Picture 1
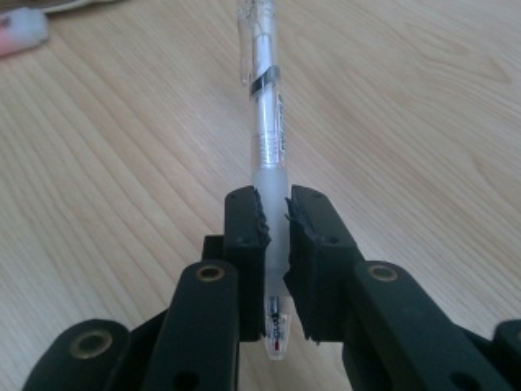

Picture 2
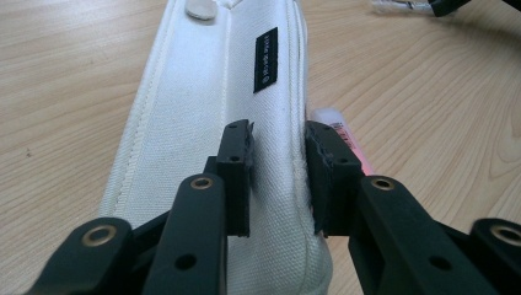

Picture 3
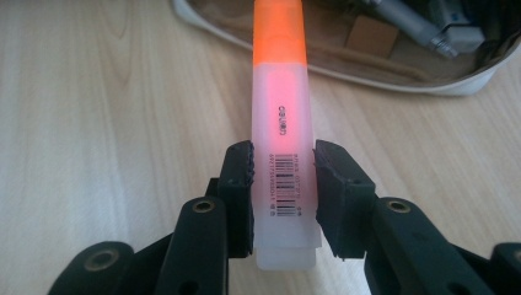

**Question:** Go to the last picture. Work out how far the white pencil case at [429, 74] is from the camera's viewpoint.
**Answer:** 0.153 meters

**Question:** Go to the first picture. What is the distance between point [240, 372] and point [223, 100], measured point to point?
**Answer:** 0.132 meters

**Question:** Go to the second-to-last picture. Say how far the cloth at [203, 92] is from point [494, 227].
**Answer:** 0.170 meters

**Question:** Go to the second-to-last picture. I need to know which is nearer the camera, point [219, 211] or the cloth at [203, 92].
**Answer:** point [219, 211]

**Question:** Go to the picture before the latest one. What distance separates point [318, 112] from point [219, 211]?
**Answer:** 0.152 meters

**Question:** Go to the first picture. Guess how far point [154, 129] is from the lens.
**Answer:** 0.186 meters

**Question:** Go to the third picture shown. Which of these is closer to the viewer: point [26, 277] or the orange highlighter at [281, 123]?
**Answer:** the orange highlighter at [281, 123]

